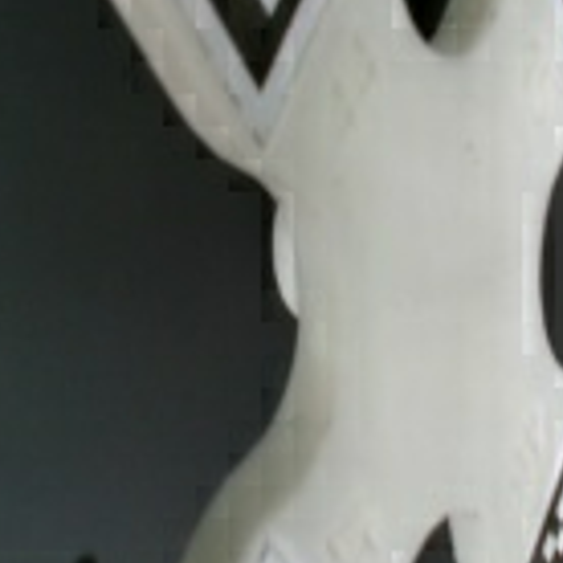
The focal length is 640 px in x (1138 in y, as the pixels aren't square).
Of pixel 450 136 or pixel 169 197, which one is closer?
pixel 450 136

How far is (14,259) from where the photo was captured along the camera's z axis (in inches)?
5.21

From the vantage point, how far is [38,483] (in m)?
0.137

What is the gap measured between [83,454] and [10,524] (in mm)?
18

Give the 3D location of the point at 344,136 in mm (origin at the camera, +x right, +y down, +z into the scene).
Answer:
(9, -11, 88)

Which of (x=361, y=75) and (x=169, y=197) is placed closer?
(x=361, y=75)

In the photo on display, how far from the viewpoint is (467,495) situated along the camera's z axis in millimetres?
110

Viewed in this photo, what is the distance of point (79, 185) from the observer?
130 mm

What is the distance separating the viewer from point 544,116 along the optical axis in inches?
4.22

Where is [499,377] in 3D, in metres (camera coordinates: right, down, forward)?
(0.038, 0.010, 0.111)

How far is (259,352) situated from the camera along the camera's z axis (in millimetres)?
133

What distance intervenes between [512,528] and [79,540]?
0.087m

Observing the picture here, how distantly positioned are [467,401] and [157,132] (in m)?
0.065

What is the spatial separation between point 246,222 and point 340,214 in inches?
1.67

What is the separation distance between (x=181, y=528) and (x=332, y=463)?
0.052m

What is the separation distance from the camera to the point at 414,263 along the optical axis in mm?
98

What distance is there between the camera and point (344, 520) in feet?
0.318

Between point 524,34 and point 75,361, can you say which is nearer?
point 524,34

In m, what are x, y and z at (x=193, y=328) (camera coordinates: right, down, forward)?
(-0.018, 0.005, 0.132)

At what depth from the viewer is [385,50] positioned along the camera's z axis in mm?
89
